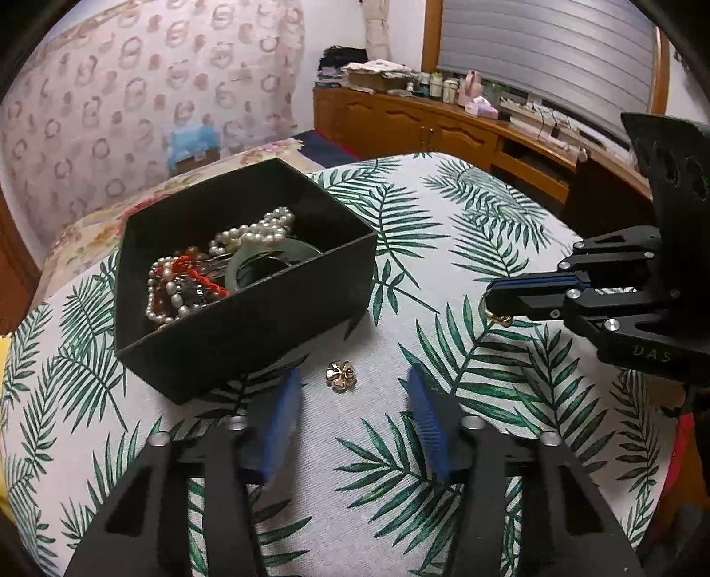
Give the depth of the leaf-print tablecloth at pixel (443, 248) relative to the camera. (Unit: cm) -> About 21.0 centimetres.
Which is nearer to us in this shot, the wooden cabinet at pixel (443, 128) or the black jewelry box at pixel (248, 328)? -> The black jewelry box.
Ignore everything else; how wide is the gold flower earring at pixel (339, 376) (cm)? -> About 1.5 centimetres.
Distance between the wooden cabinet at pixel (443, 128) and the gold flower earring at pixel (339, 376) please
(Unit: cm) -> About 140.0 centimetres.
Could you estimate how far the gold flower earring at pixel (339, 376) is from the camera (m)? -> About 0.134 metres.
